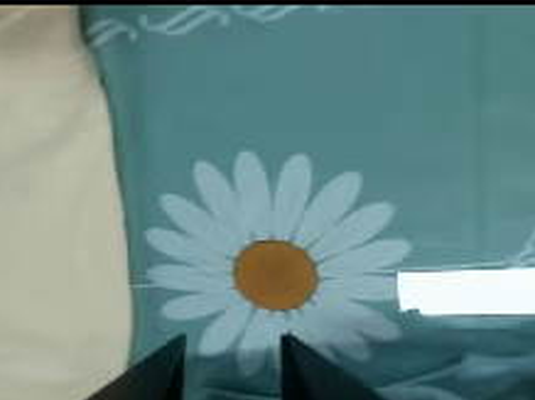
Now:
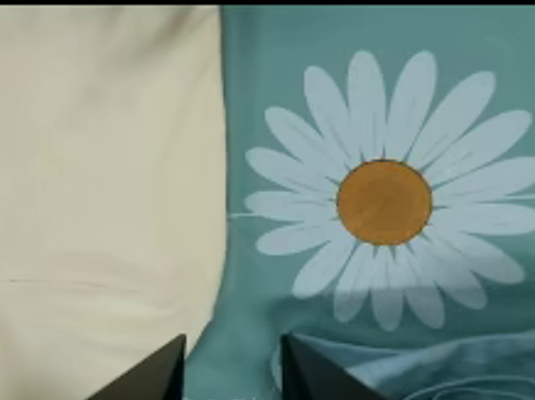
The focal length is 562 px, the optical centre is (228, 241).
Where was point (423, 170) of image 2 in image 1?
[307, 249]
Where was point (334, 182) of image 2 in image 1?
[230, 258]
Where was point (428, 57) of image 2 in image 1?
[303, 159]
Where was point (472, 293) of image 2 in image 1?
[358, 348]
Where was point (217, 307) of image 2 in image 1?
[129, 366]
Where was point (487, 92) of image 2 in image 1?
[356, 185]
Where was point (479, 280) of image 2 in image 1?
[362, 338]
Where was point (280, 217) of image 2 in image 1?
[182, 287]
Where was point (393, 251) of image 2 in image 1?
[287, 315]
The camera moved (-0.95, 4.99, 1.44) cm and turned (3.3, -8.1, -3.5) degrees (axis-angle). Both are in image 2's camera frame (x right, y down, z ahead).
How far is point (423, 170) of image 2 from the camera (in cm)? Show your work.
Match in image 1: (307, 249)
Lens distortion: small
Without the rotation = (307, 249) rotated by (-3.3, 8.1, 3.5) degrees = (389, 290)
Parallax in y = 290 - 170 = 120 px
Pixels from centre = 290 - 241 = 49 px
Depth = (focal length × move down - pixels from centre × move ahead) / parallax = (562 × 4.99 - 49 × 1.44) / 120 = (2804.38 - 70.56) / 120 = 2733.82 / 120 = 22.8 cm
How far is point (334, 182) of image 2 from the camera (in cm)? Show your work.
Match in image 1: (230, 258)
Lens distortion: small
Without the rotation = (230, 258) rotated by (-3.3, 8.1, 3.5) degrees = (308, 293)
Parallax in y = 293 - 182 = 111 px
Pixels from centre = 293 - 241 = 52 px
Depth = (focal length × move down - pixels from centre × move ahead) / parallax = (562 × 4.99 - 52 × 1.44) / 111 = (2804.38 - 74.88) / 111 = 2729.5 / 111 = 24.6 cm
